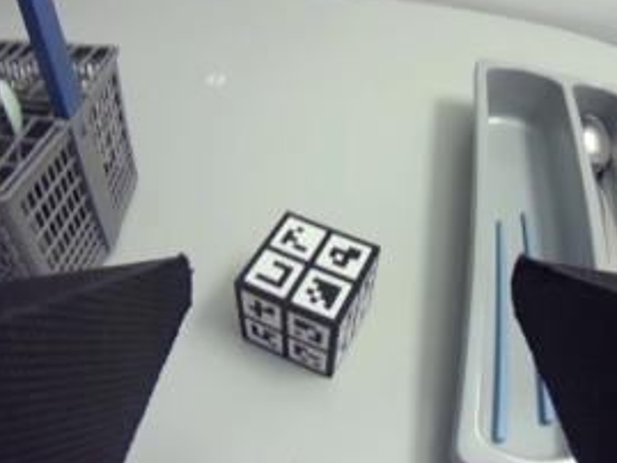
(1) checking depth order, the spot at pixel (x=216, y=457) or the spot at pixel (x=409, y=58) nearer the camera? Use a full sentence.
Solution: Weighing the spot at pixel (x=216, y=457) against the spot at pixel (x=409, y=58) for camera distance, the nearer is the spot at pixel (x=216, y=457).
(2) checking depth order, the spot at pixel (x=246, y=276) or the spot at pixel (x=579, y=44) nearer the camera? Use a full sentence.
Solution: Weighing the spot at pixel (x=246, y=276) against the spot at pixel (x=579, y=44) for camera distance, the nearer is the spot at pixel (x=246, y=276).
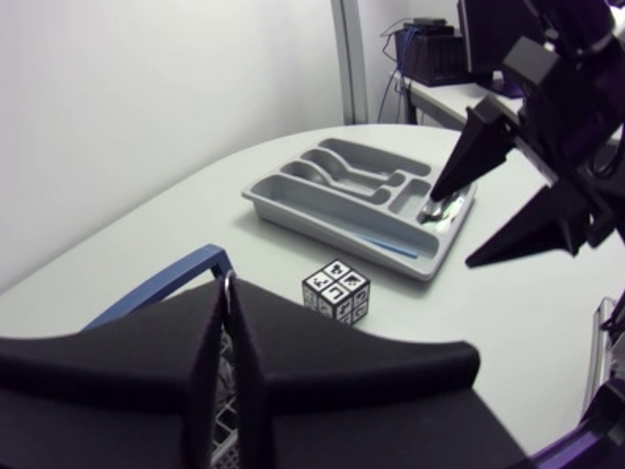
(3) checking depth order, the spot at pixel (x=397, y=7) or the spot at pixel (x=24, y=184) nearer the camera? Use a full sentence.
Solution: Weighing the spot at pixel (x=397, y=7) against the spot at pixel (x=24, y=184) for camera distance, the nearer is the spot at pixel (x=24, y=184).
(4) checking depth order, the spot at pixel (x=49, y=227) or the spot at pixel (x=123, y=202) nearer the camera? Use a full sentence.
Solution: Weighing the spot at pixel (x=49, y=227) against the spot at pixel (x=123, y=202) for camera distance, the nearer is the spot at pixel (x=49, y=227).
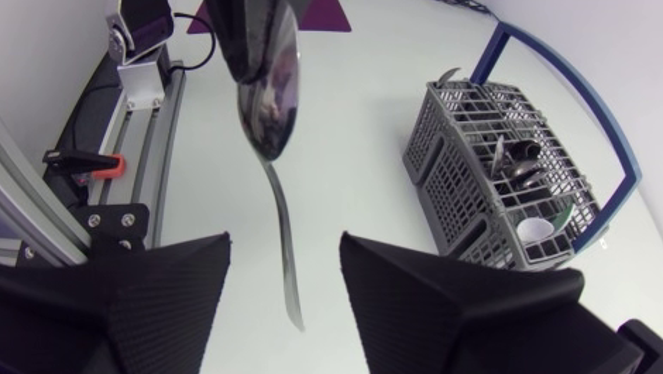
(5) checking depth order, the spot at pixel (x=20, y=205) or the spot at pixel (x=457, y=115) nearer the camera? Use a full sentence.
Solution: Weighing the spot at pixel (x=20, y=205) against the spot at pixel (x=457, y=115) for camera distance, the nearer is the spot at pixel (x=20, y=205).
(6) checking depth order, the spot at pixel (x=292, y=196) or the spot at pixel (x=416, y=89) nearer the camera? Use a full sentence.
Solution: Weighing the spot at pixel (x=292, y=196) against the spot at pixel (x=416, y=89) for camera distance, the nearer is the spot at pixel (x=292, y=196).
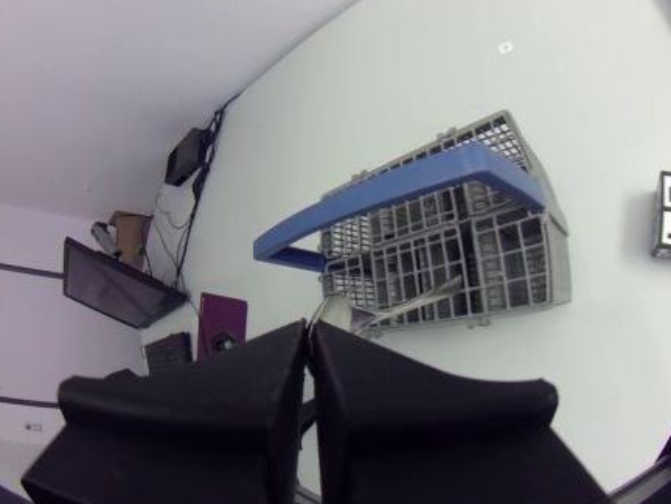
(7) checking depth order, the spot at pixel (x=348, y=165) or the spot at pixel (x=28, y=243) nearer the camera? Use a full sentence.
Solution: Weighing the spot at pixel (x=348, y=165) against the spot at pixel (x=28, y=243) for camera distance, the nearer is the spot at pixel (x=348, y=165).
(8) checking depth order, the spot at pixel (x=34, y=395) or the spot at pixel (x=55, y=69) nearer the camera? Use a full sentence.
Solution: Weighing the spot at pixel (x=34, y=395) against the spot at pixel (x=55, y=69) for camera distance, the nearer is the spot at pixel (x=55, y=69).
